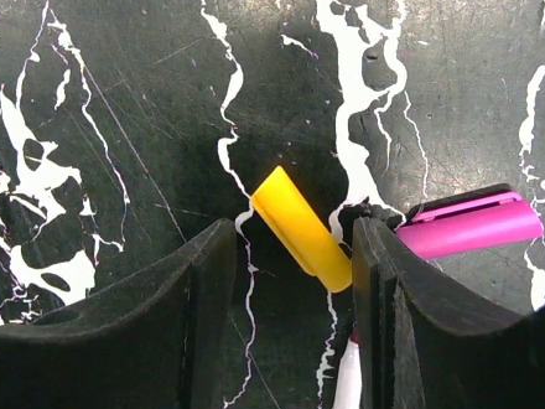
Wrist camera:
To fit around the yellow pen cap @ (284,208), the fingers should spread 1.3cm.
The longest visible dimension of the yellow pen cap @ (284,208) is 4.2cm.
